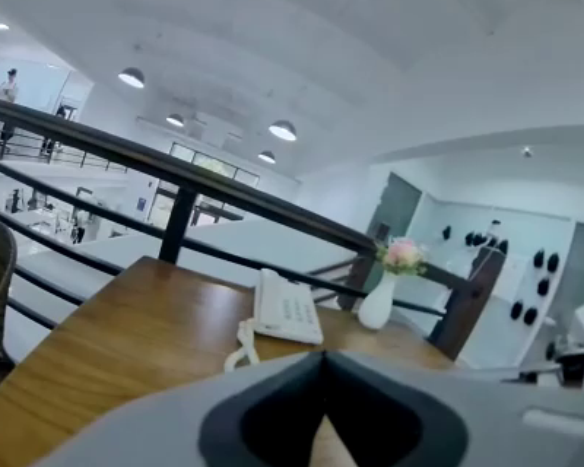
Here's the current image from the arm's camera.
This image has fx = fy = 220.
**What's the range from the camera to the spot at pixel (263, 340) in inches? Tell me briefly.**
Somewhere near 20.3 inches.

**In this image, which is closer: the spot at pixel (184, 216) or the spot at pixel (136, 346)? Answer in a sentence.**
That would be the spot at pixel (136, 346).

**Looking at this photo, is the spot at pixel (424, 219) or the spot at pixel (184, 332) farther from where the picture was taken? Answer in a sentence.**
The spot at pixel (424, 219) is further away.

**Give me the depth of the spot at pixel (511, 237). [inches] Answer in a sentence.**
The camera is 108.0 inches from the spot at pixel (511, 237).

